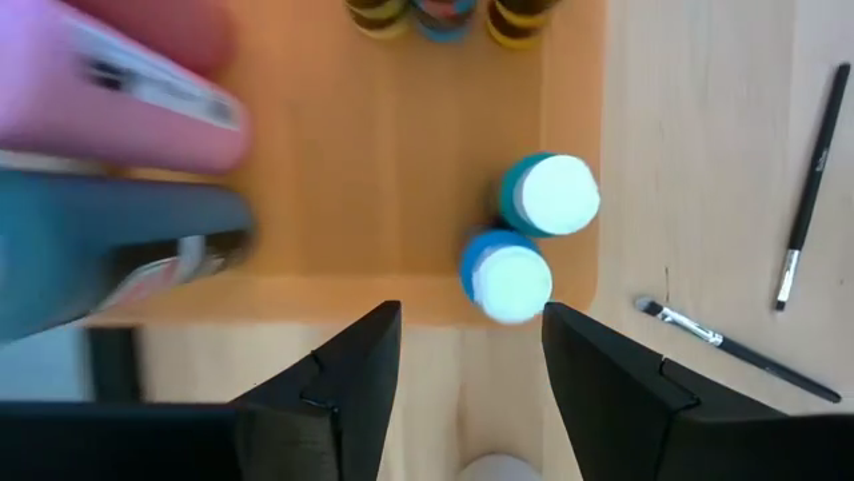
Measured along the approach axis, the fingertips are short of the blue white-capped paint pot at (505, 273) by 4.0 centimeters.
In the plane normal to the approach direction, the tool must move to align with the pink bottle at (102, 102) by 11.2 centimeters to the left and 5.2 centimeters up.
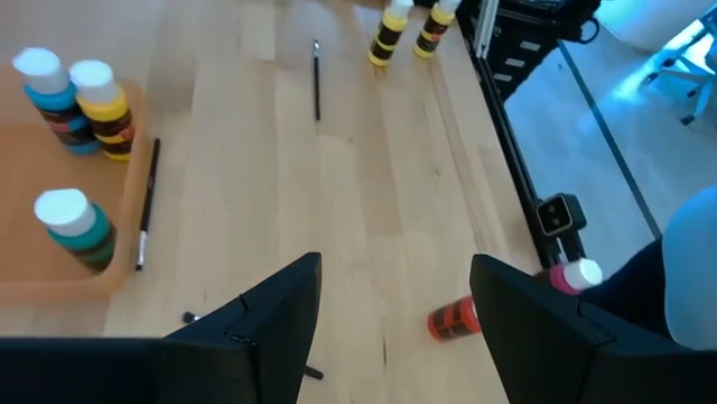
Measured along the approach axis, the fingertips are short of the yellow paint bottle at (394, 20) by 43.0 centimeters.
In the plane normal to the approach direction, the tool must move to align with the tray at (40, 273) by 27.2 centimeters to the left and 9.6 centimeters down.
